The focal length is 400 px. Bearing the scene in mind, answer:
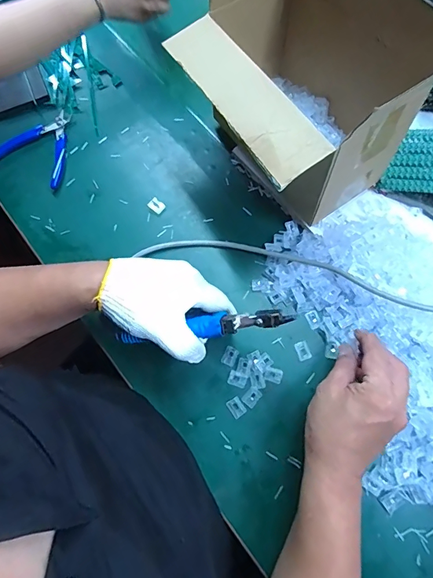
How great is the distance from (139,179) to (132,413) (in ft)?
1.006

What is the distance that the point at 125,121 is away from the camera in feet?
1.873

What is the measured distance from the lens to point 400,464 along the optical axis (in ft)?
1.484

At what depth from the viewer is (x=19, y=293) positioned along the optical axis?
0.393 m

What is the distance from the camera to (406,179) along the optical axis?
0.509m

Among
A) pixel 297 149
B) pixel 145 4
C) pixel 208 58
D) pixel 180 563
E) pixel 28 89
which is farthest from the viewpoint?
pixel 28 89

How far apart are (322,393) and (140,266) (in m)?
0.225

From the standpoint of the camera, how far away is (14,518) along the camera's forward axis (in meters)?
0.236

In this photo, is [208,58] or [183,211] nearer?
[208,58]

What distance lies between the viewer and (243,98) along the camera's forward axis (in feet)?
1.243

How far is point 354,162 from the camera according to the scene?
40.3 cm

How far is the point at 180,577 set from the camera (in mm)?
311

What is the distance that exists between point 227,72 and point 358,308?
1.004 ft

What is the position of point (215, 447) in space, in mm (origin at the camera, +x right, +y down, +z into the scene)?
(0, 174, 464)

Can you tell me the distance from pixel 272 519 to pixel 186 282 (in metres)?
0.265

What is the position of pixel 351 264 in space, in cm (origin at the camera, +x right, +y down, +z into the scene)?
(16.3, -3.1, 47.4)

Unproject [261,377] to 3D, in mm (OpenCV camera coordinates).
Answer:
(53, 102, 480)

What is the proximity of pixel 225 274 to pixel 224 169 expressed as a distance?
15.7 cm

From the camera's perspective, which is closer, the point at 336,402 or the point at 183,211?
the point at 336,402

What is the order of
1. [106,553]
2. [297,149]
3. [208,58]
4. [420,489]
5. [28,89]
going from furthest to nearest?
[28,89] > [420,489] > [208,58] > [297,149] > [106,553]

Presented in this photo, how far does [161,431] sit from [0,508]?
224 millimetres

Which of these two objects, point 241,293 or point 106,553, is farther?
point 241,293

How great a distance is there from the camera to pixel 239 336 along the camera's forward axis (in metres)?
0.490
